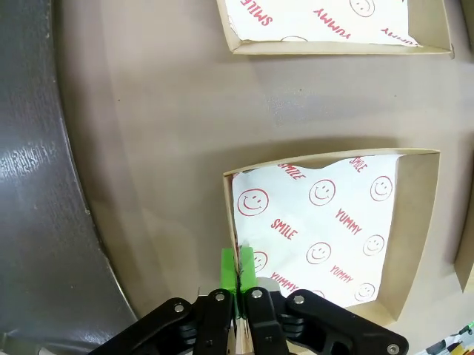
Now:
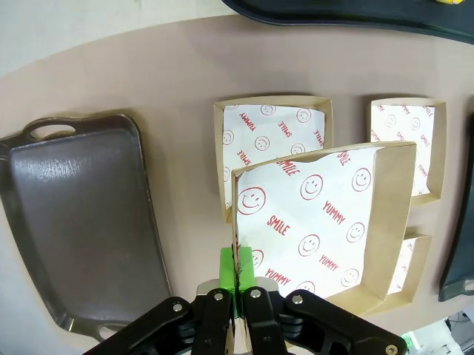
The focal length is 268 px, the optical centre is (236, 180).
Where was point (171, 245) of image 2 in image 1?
[111, 164]
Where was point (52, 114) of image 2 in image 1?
out of view
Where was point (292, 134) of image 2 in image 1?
out of view
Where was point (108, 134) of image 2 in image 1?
out of view
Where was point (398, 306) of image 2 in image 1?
out of view
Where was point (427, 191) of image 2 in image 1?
out of view
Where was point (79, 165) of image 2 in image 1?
out of view
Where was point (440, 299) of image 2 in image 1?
out of view
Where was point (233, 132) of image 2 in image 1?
out of view
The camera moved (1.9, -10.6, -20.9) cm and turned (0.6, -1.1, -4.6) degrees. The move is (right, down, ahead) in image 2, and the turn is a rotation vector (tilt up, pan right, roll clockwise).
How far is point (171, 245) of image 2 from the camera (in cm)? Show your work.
In image 1: (111, 164)
Lens distortion: too large to triangulate
Estimated depth: about 36.3 cm
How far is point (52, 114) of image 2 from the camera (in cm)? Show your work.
In image 1: out of view, so can't triangulate
Estimated depth: about 30.8 cm
